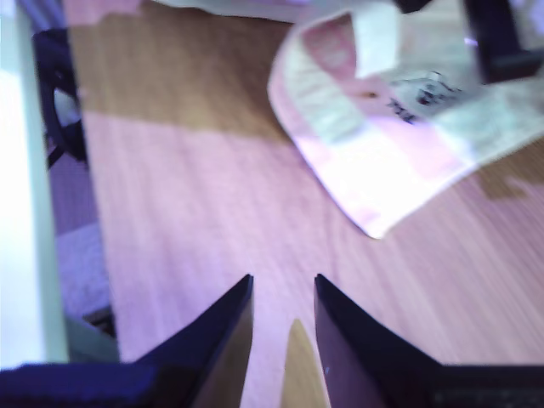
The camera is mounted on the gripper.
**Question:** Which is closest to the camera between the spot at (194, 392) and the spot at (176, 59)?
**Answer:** the spot at (194, 392)

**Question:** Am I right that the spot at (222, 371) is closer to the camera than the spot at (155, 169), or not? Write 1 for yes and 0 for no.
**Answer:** 1

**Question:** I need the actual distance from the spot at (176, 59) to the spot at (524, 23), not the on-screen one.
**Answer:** roughly 20.2 centimeters

